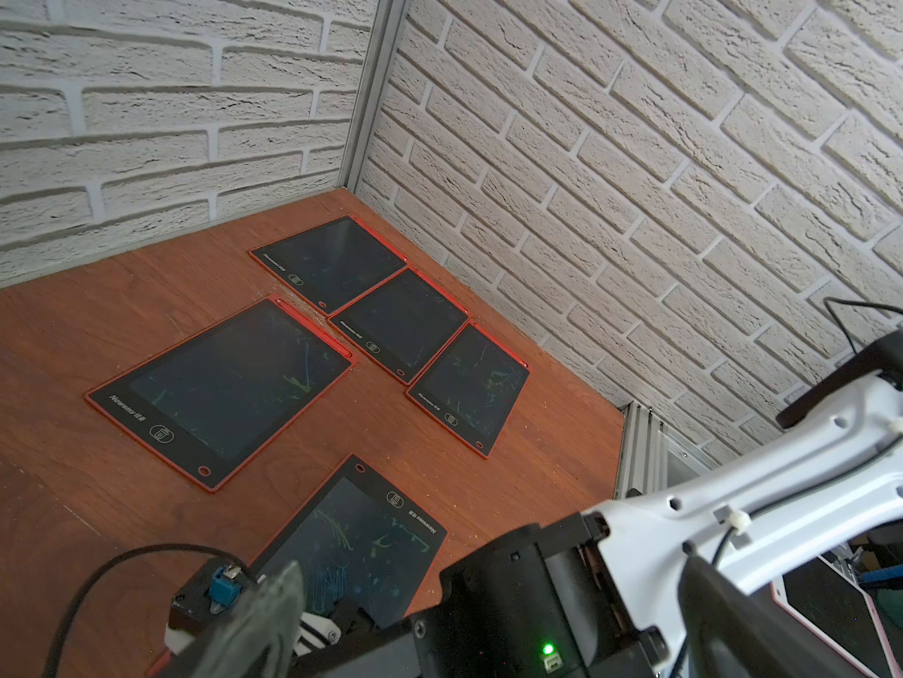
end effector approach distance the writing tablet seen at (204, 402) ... 10.6 inches.
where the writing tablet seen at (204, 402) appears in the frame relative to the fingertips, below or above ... Above.
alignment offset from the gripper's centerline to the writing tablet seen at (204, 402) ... Left: 11.8 inches / down: 5.2 inches.
